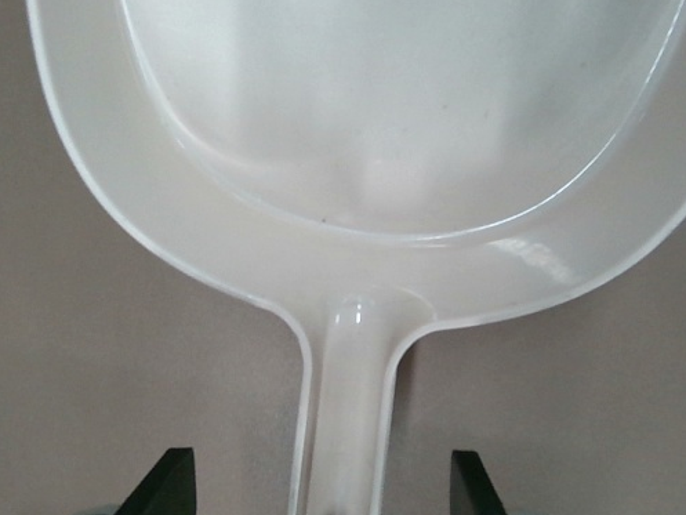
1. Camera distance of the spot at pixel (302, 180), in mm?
214 millimetres.
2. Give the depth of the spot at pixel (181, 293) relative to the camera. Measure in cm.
23.5 centimetres.
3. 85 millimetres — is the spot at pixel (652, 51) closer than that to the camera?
No.
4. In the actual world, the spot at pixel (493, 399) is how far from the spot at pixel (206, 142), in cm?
16.3 centimetres.
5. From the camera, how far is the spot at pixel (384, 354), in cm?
19.4 centimetres.
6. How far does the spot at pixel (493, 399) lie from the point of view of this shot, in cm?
23.4 centimetres.
